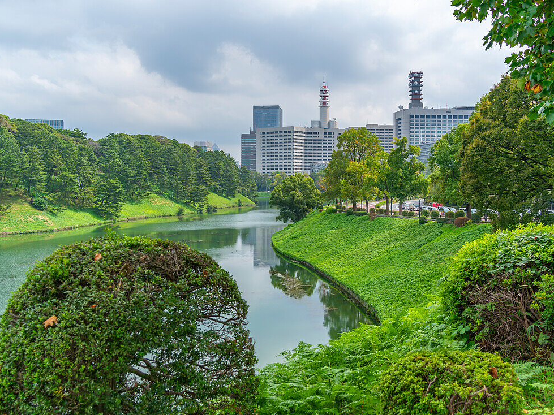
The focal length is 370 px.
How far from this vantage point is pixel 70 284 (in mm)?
3781

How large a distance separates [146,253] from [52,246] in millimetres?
34350

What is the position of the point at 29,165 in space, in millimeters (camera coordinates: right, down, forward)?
(-30374, -5179, 46177)

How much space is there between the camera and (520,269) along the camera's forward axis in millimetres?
4791

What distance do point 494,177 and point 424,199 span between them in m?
40.8

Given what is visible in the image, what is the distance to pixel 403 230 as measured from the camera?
24636 mm

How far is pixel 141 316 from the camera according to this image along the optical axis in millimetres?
3680

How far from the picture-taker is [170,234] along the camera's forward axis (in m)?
41.5

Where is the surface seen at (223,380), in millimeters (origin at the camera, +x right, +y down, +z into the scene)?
(-607, 1959, 4230)

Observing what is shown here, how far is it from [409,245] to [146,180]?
5829 centimetres

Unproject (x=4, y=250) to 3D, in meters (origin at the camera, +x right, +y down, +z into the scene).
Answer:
(-22.60, 3.59, 31.18)

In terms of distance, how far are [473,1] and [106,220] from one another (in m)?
55.8

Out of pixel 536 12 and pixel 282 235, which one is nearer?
pixel 536 12

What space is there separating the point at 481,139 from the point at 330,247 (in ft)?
48.2

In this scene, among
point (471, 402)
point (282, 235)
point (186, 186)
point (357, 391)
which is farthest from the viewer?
point (186, 186)

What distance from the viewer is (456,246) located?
1751 centimetres

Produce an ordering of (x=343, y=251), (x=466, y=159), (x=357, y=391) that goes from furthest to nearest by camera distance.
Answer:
(x=343, y=251) > (x=466, y=159) > (x=357, y=391)

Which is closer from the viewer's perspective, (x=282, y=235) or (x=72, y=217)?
(x=282, y=235)

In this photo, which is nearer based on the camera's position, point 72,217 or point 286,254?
point 286,254

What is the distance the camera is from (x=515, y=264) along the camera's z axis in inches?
195

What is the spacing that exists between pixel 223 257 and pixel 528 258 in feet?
84.4

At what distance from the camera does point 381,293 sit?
16228 millimetres

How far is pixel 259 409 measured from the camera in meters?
4.87
